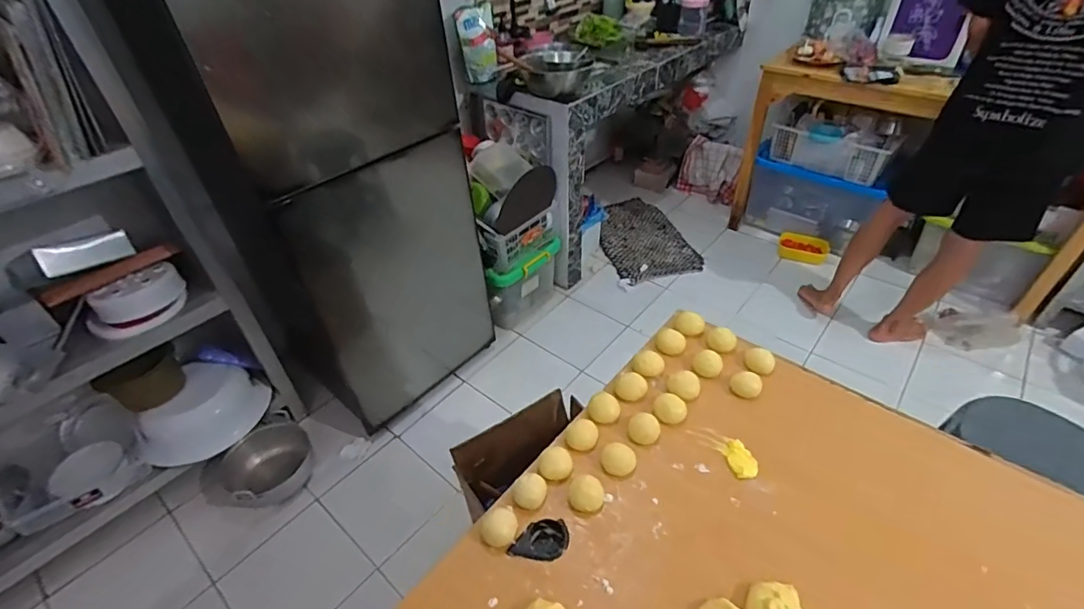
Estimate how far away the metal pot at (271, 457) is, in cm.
144.4
